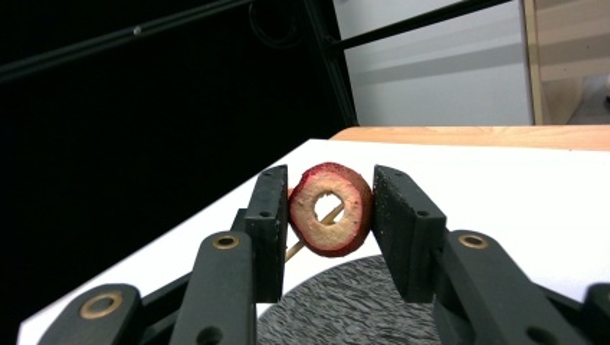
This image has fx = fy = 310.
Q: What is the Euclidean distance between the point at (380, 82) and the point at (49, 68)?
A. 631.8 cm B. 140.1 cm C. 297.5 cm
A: B
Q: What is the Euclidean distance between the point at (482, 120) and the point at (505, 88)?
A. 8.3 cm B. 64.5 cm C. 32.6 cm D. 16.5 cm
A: D
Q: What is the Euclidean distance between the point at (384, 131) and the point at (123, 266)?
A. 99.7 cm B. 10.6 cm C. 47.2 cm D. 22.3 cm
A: C
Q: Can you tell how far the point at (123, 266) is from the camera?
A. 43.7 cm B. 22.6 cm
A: A
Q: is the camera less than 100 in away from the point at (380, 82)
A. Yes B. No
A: A
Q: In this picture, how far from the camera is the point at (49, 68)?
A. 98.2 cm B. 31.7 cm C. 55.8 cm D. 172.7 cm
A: A
